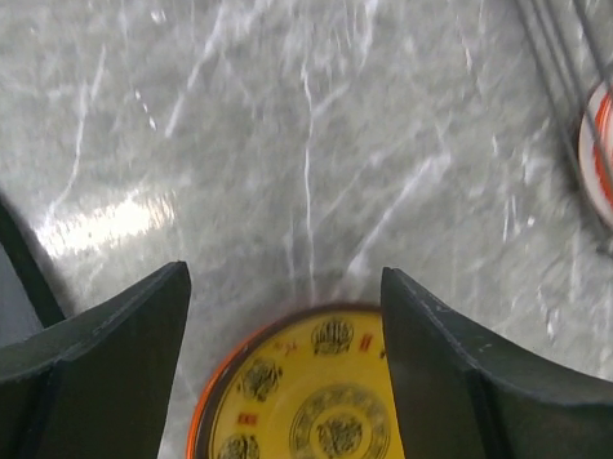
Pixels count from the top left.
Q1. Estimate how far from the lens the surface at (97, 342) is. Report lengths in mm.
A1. About 87 millimeters

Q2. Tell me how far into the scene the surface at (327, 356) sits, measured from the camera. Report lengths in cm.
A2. About 26.7 centimeters

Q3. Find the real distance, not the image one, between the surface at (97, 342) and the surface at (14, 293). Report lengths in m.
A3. About 0.180 meters

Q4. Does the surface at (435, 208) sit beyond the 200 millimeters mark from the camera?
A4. Yes

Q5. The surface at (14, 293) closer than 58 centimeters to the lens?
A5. Yes

